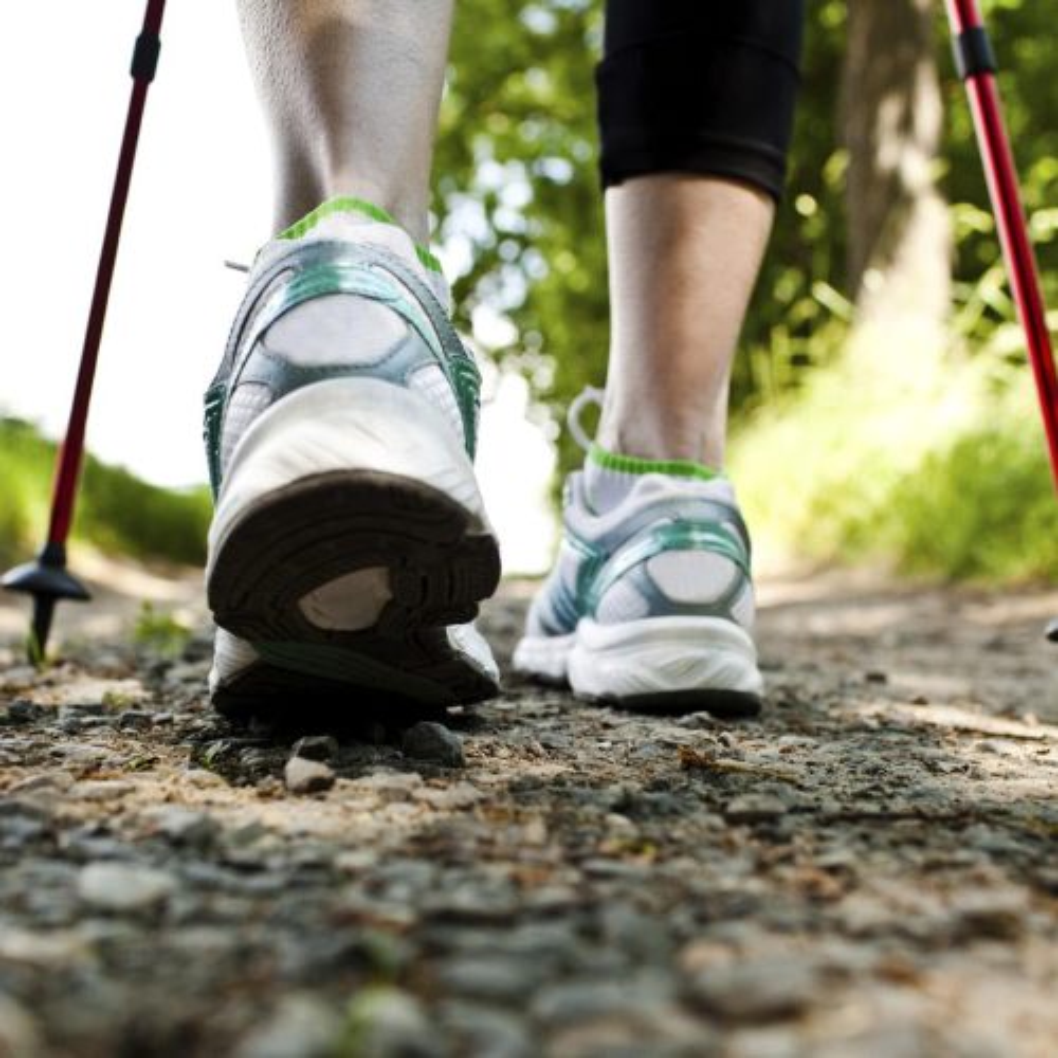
Question: Relative to the camera, is the small pebble at (x=756, y=989) farther off than the white running shoe at (x=345, y=479)?
Answer: no

Question: How far does the rubber outsole at (x=341, y=549) lie from the point of view of this shot? Answer in a sentence.
Answer: The z-distance from the camera to the rubber outsole at (x=341, y=549) is 20.4 in.

Question: camera to the point at (x=305, y=134) distance pls
Answer in a sentence.
Answer: The estimated depth of the point at (x=305, y=134) from the camera is 23.2 in.

Question: The point at (x=257, y=582) — depth? Answer in a sentence.
Answer: In this image, the depth of the point at (x=257, y=582) is roughly 20.6 in.

